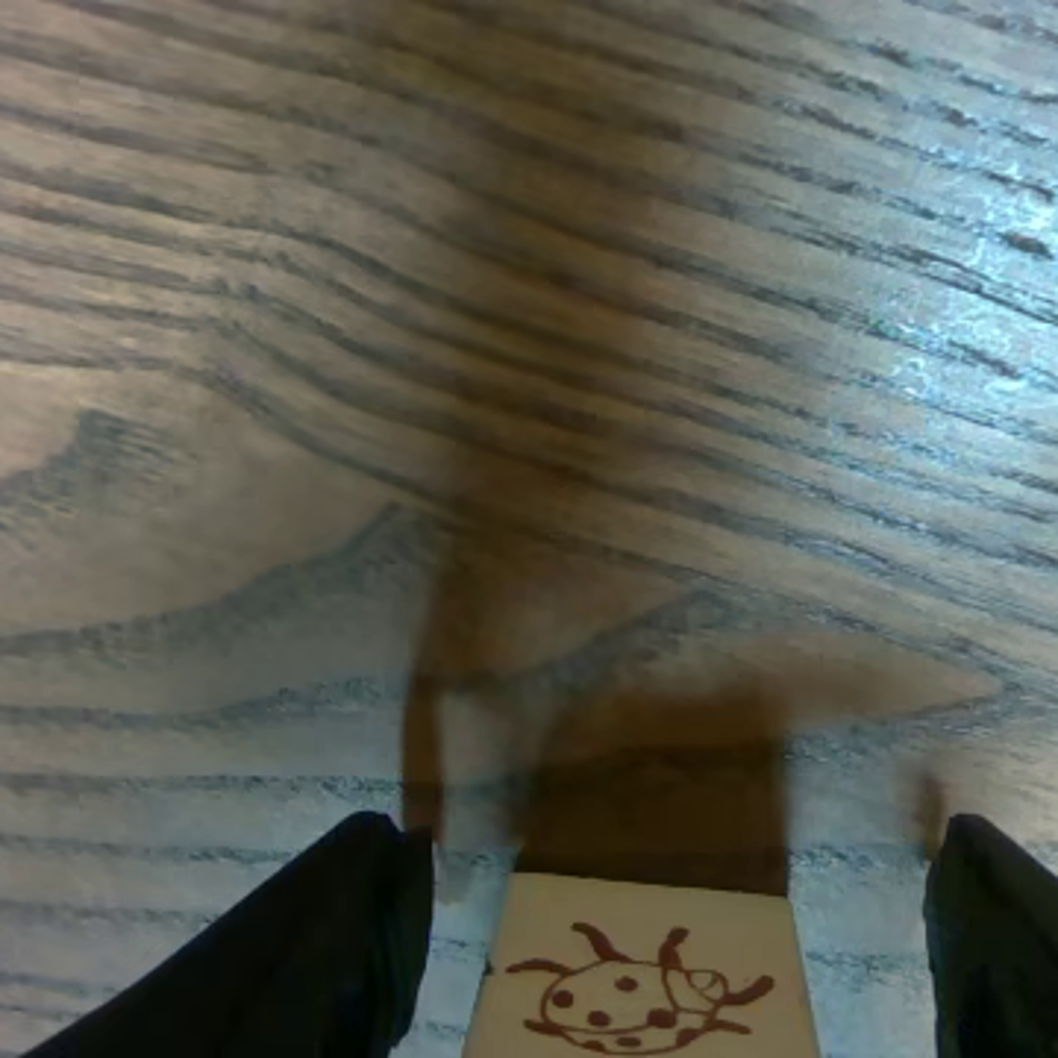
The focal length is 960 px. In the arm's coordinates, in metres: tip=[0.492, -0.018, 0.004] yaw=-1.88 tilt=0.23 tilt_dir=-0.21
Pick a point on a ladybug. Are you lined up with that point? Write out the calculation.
Ladybug: pixel (621, 1003)
Where the gripper would land: (640, 834)
Offset right in the picture ≈ -0.001 m
Offset up in the picture ≈ -0.006 m
Picture right, in the arm's axes = (cos(yaw), sin(yaw)) = (cos(-1.88), sin(-1.88)) = (-0.304, -0.953)
Picture up, in the arm's axes = (-sin(yaw), cos(yaw)) = (0.953, -0.304)
Move = offset right × picture right + offset up × picture up = -0.001 × (-0.304, -0.953) + (-0.006) × (0.953, -0.304) = (-0.005, 0.003) m
Goal = tip + move = (0.492, -0.018) + (-0.005, 0.003) = (0.487, -0.015) m
Distance to move = √((-0.005)² + 0.003²) = 0.006 m
Lined up (within 0.02 m)? 0.006 < 0.02, so yes
